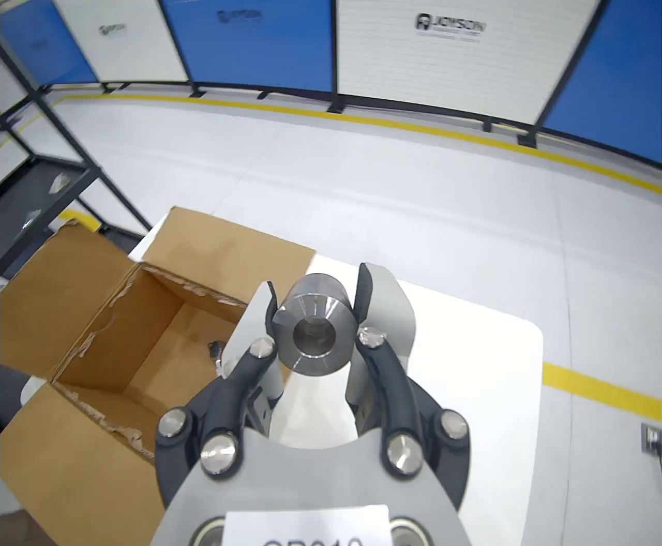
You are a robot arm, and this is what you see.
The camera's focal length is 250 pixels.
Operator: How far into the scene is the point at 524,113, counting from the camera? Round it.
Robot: 5 feet
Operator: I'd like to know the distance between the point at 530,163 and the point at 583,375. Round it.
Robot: 5 feet
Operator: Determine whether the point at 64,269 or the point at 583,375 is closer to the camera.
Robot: the point at 64,269
